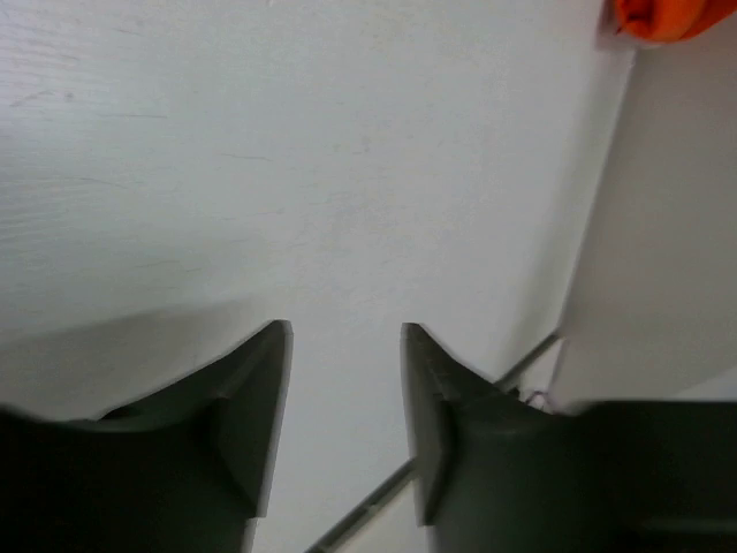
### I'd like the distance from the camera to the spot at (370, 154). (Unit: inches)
9.6 in.

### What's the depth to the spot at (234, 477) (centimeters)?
Estimated at 9.3 cm.

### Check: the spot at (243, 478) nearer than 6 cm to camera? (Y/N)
N

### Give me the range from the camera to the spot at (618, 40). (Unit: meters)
Roughly 0.516 m.

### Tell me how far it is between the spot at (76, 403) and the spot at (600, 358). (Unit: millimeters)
It comes to 747 mm.

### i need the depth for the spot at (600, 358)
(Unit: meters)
0.721 m or so.

